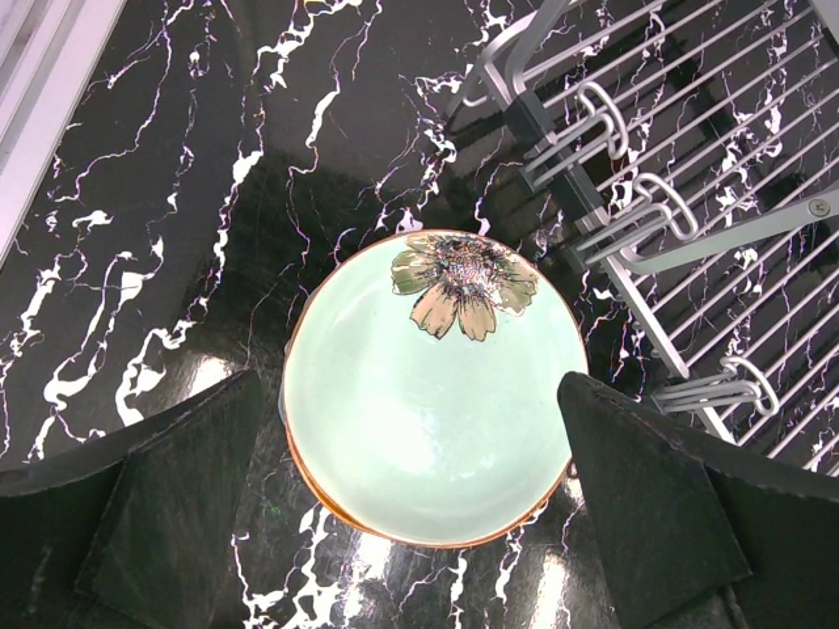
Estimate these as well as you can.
Would you mind estimating how wide the flower is?
A) 39 mm
B) 61 mm
=> B) 61 mm
How long would the flower be if I held it up to a ruler?
A) 49 mm
B) 96 mm
C) 25 mm
=> B) 96 mm
From the camera, how far is the flower?
A) 129 mm
B) 210 mm
C) 79 mm
D) 344 mm
=> D) 344 mm
